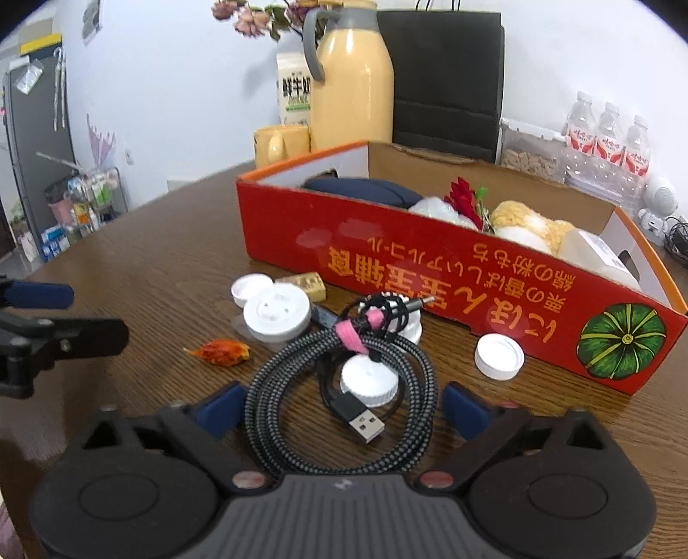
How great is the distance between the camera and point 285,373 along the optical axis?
0.15m

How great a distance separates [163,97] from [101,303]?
3.873ft

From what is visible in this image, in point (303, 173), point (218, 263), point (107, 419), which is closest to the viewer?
point (107, 419)

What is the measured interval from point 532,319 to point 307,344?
12.9 centimetres

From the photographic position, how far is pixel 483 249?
0.16m

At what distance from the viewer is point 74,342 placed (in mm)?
100

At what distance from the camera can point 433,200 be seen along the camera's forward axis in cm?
19.3

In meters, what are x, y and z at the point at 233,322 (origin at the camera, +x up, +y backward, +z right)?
(-0.008, -0.200, -0.072)

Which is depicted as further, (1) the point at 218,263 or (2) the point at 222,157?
(2) the point at 222,157

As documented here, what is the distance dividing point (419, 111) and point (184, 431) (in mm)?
602

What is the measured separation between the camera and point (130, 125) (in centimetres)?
108.1

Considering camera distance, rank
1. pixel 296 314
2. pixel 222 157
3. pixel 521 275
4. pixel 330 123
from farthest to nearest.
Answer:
pixel 222 157 → pixel 330 123 → pixel 296 314 → pixel 521 275

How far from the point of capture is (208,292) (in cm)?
23.2

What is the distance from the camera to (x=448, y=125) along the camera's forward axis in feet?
1.56

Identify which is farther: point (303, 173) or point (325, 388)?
point (303, 173)

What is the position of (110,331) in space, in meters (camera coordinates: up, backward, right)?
(-0.010, -0.120, -0.110)

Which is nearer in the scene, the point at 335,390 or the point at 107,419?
the point at 107,419

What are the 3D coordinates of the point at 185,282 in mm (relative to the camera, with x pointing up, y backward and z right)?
(24, -245, -134)

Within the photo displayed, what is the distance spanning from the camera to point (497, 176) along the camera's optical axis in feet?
1.04

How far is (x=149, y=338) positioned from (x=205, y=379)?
0.06 m

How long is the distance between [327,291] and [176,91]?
118.5cm

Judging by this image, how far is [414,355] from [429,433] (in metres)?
0.05

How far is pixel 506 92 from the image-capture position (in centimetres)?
46.1
